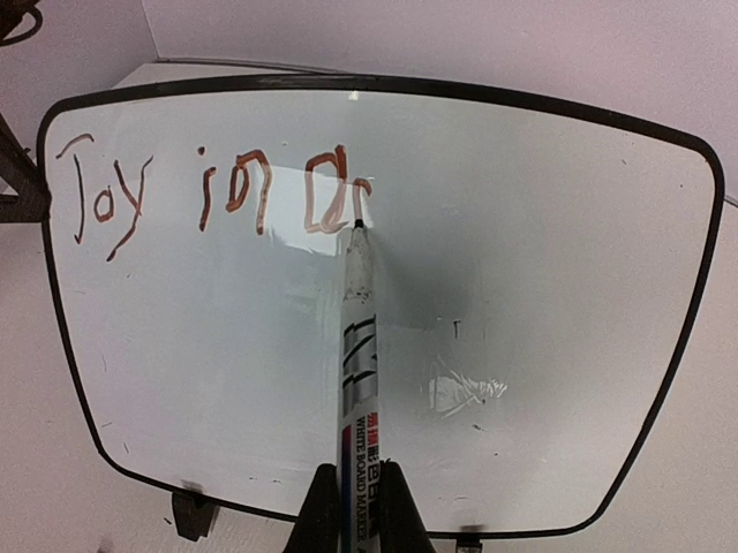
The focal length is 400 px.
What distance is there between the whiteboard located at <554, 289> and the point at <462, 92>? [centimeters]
7.5 cm
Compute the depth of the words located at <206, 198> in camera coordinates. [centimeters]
13.6 cm
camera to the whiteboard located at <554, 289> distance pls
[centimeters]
13.2 cm
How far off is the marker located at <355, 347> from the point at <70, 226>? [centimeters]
14.2 cm
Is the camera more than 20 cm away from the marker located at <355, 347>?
No
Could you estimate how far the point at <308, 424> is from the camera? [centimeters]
16.3 cm
